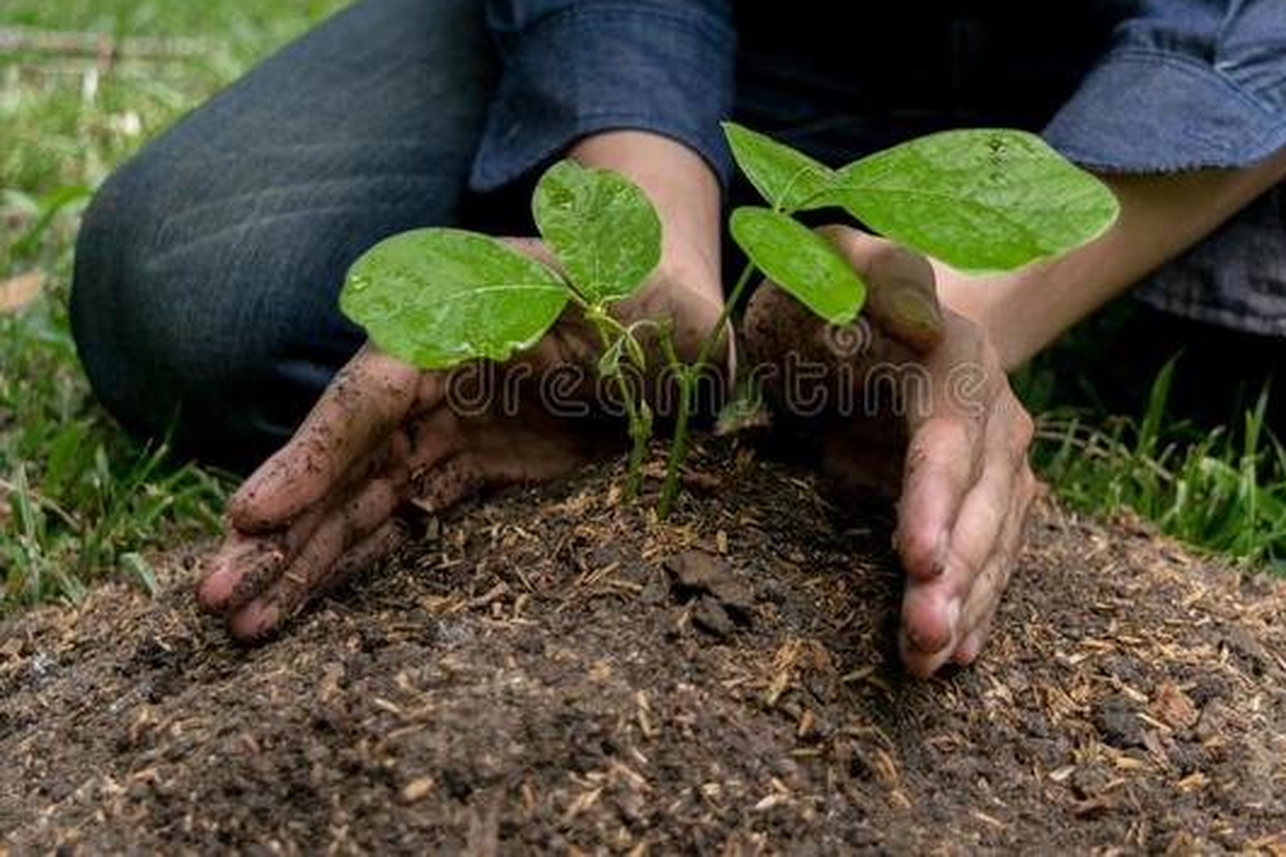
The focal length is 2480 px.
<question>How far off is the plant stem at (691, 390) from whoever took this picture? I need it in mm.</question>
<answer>845 mm.</answer>
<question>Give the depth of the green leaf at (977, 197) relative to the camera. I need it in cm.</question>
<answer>75.1 cm.</answer>
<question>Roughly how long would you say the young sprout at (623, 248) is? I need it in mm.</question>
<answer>232 mm.</answer>
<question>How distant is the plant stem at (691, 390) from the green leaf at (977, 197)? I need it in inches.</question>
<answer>5.6 in.</answer>
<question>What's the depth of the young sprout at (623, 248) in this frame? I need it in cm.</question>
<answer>79.3 cm.</answer>
